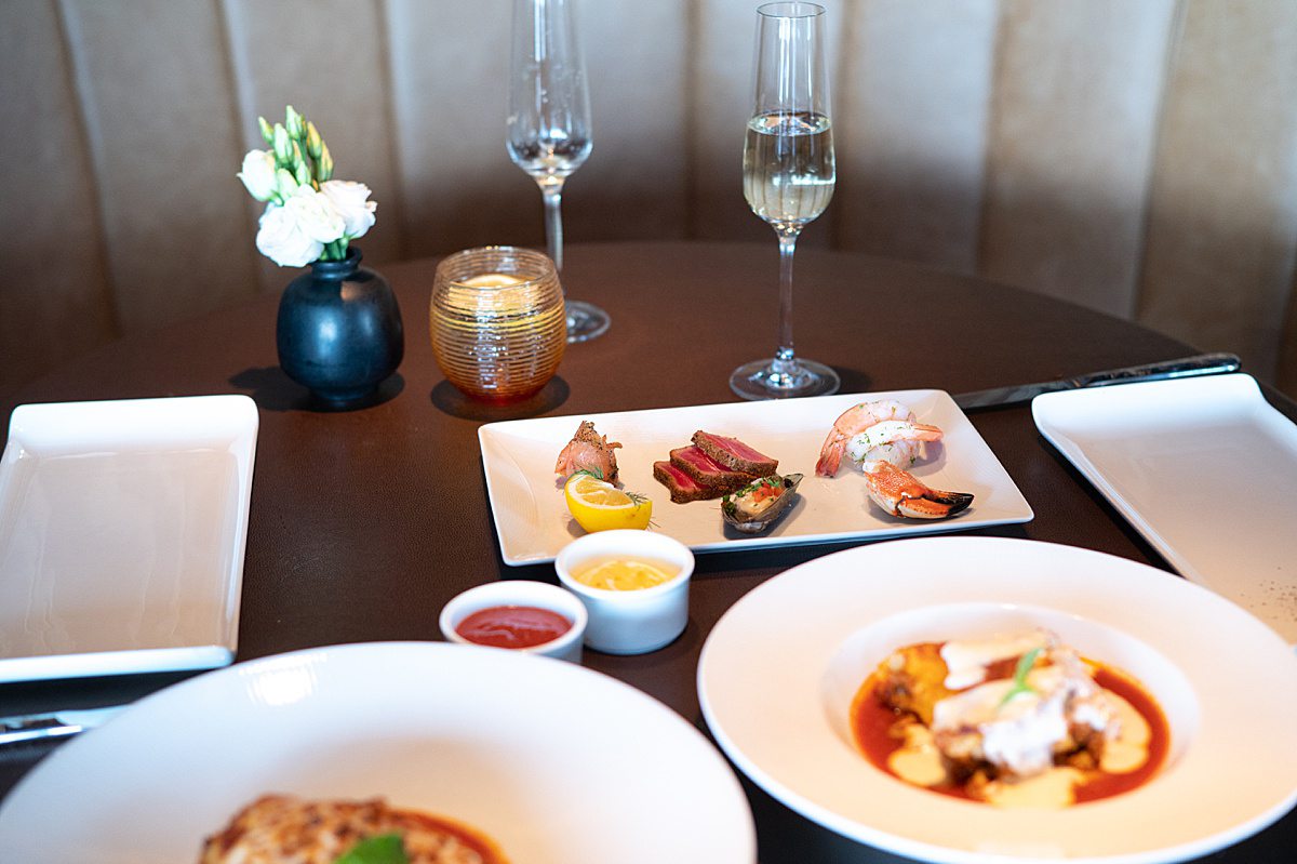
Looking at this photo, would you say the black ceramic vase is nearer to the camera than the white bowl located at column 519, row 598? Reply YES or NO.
NO
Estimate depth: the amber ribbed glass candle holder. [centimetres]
Roughly 113.4 cm
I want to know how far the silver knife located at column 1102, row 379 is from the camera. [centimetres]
Roughly 115.1 cm
